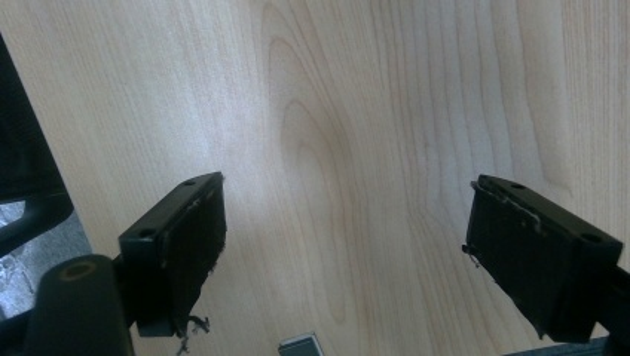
the spot at (505,178) depth (from camera) (cm)	16.6
the spot at (459,146) camera distance (cm)	16.2
camera-to-spot at (390,37) distance (cm)	15.0
the spot at (280,150) z-depth (cm)	16.2
3D distance between the spot at (336,284) and the spot at (459,146) (cm)	9.8
estimated depth of the spot at (336,284) (cm)	17.9
